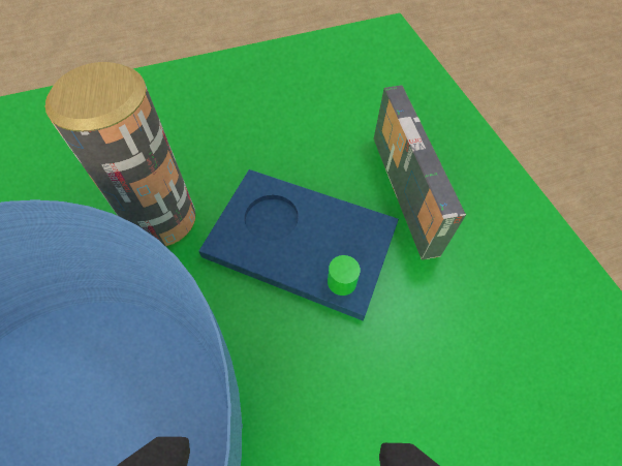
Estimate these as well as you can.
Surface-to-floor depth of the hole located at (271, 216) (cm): 0.6
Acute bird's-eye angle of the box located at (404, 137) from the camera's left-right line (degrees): 78
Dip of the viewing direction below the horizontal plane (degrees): 60
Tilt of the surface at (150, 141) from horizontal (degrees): 90
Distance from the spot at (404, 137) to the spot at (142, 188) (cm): 18.7
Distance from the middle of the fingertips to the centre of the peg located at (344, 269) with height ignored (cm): 11.8
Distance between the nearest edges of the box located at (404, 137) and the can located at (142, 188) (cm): 16.4
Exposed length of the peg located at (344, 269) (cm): 2.1
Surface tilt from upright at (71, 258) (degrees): 8
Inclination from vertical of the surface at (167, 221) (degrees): 0
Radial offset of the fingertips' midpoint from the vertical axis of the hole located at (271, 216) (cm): 16.9
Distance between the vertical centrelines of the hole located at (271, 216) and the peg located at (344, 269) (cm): 7.6
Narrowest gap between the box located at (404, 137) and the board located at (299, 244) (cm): 0.9
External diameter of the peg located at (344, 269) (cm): 2.1
